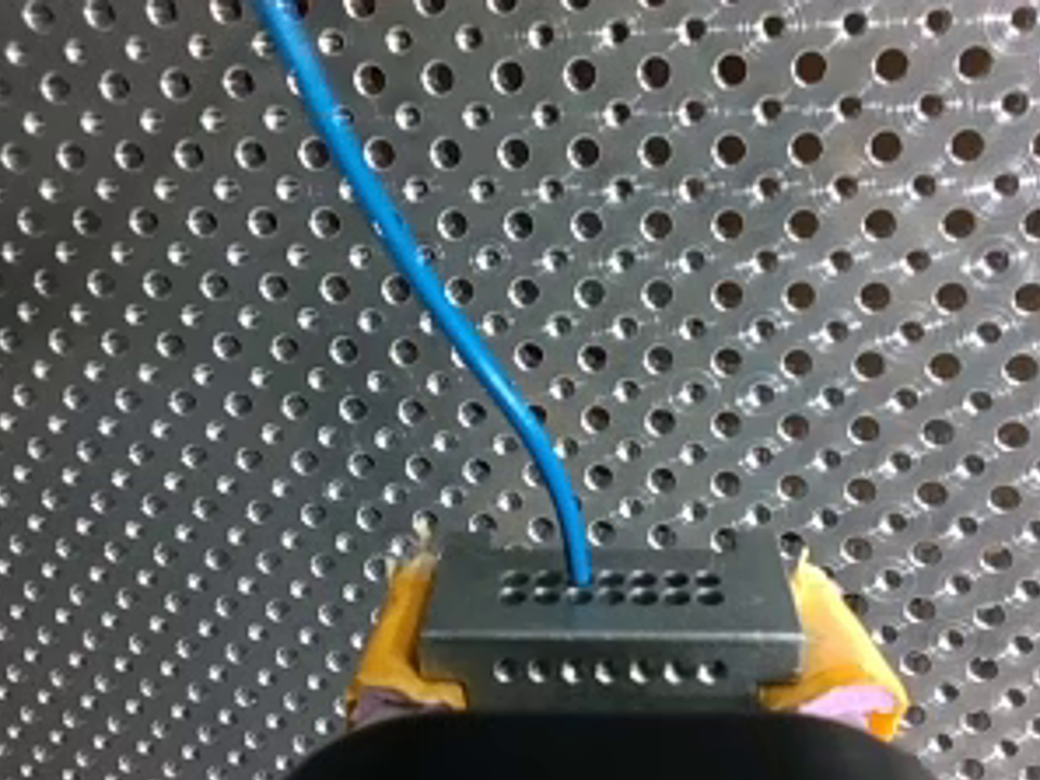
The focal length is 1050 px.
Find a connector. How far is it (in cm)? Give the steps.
Position in the image: (614, 606)
Edge pixels: (421, 619), (796, 619)
Apparent size = 796 - 421 = 375 px
Real size ~ 4.0 cm
Distance = focal length * real size / apparent size = 1050 * 4.0 / 375 = 11.2 cm
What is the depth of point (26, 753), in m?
0.439
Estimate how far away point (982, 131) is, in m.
0.269
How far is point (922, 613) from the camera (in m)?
0.332
